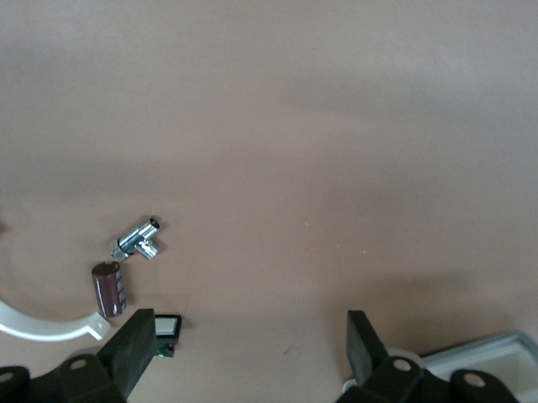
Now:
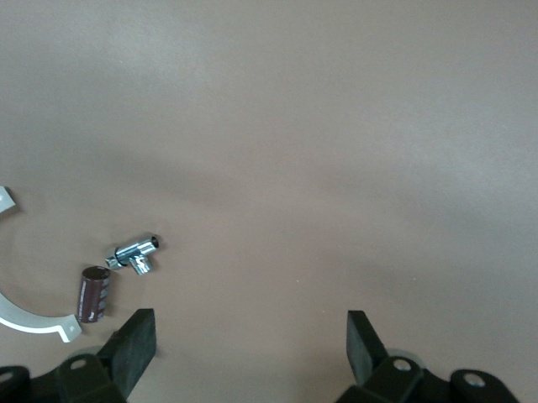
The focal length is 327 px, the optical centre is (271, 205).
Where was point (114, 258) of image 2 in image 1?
[119, 249]
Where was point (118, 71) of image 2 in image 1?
[54, 49]
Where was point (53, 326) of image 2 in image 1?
[81, 327]
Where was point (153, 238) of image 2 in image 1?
[151, 219]
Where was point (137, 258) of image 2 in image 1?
[142, 243]
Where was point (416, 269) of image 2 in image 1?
[420, 182]
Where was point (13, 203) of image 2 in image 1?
out of view
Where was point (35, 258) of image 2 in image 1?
[39, 270]
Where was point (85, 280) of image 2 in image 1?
[97, 278]
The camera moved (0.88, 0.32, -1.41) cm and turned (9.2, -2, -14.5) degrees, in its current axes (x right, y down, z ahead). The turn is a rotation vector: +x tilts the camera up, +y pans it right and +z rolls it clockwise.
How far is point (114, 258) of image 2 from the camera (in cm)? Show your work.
Match in image 1: (119, 249)
Lens distortion: small
Corrected for the turn = (119, 249) rotated by (-9.2, 2, 14.5) degrees = (116, 263)
Parallax in y = 263 - 258 = 5 px, too small to triangulate
Depth ≈ 36.4 cm
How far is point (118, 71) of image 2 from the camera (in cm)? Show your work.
Match in image 1: (54, 49)
Lens distortion: small
Corrected for the turn = (54, 49) rotated by (-9.2, 2, 14.5) degrees = (120, 69)
Parallax in x = 120 - 118 = 2 px, too small to triangulate
Depth ≈ 33.0 cm
